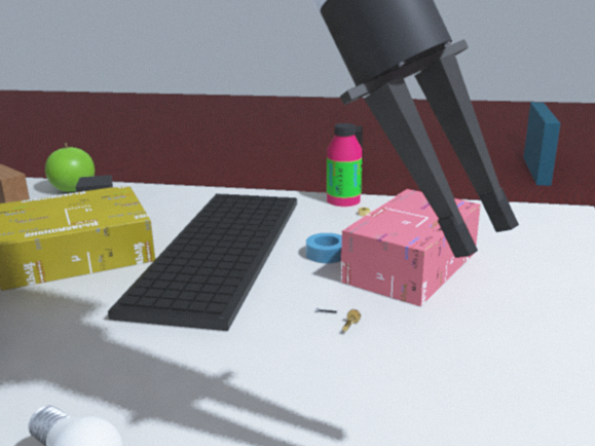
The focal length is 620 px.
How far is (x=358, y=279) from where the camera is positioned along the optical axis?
2.286 feet

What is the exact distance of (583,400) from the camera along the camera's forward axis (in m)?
0.516

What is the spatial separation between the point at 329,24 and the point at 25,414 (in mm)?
397

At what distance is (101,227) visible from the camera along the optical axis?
2.399 feet

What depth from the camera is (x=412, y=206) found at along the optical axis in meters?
0.752

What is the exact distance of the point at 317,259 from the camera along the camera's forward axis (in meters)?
0.761

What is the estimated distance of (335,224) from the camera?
34.41 inches

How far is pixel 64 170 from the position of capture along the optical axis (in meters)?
0.980

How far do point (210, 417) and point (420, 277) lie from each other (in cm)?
26.7

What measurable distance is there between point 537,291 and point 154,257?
45.4 centimetres

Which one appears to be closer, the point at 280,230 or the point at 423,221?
the point at 423,221

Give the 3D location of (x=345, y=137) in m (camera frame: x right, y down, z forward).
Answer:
(0.071, -0.126, 0.908)

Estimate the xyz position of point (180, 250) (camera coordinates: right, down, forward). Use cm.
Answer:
(-14.4, 3.4, 76.3)

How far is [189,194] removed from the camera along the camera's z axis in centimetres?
99.9

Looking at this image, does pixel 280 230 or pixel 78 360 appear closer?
pixel 78 360

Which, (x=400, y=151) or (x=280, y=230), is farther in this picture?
(x=280, y=230)

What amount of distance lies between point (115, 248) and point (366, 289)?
304 millimetres

